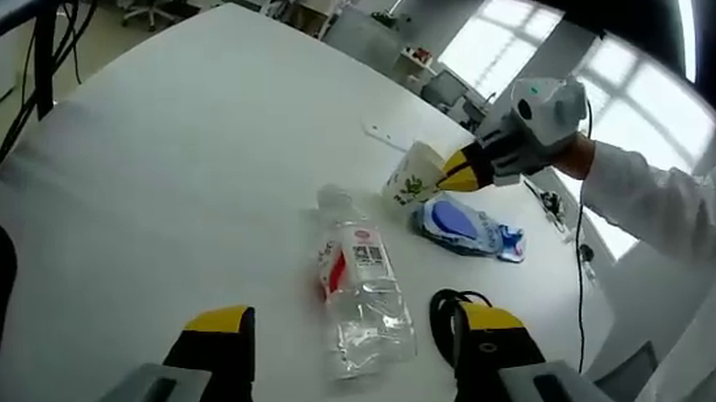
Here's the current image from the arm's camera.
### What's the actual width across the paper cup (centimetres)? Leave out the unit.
5.8

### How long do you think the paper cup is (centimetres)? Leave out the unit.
8.8

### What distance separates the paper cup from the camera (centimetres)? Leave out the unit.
32.8

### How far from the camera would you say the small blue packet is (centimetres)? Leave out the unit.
41.9

